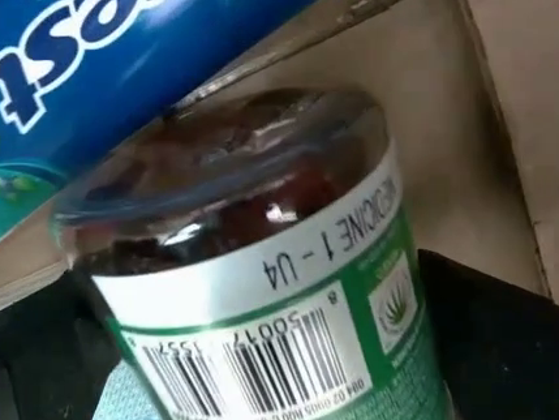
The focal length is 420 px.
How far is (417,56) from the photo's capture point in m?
0.095

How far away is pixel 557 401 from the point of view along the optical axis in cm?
6.9

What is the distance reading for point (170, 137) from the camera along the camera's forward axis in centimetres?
8.9

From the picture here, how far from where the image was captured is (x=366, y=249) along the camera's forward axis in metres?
0.071

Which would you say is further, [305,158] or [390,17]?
[390,17]

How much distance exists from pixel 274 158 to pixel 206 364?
0.115 ft

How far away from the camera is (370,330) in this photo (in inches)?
2.90

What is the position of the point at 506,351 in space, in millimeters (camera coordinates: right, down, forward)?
(39, 25, 78)

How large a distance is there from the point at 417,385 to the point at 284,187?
0.158 feet

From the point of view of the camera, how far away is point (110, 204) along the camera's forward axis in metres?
0.070

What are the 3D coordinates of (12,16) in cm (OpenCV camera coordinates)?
(-4.6, -3.3, 6.7)

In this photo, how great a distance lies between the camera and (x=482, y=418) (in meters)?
0.085

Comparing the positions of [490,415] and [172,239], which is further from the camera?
[490,415]

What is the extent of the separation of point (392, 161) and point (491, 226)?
5.2cm

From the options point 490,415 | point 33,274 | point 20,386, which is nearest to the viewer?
point 20,386

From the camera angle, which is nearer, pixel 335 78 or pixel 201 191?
pixel 201 191

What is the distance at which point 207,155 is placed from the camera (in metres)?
0.076

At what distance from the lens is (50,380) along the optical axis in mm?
66

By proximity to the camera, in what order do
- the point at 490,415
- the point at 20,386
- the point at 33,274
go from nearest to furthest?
the point at 20,386 → the point at 490,415 → the point at 33,274

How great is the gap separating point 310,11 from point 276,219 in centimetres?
5.3

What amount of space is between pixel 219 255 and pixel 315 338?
0.021 m

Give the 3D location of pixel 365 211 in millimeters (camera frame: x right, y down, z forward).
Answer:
(14, 0, 70)
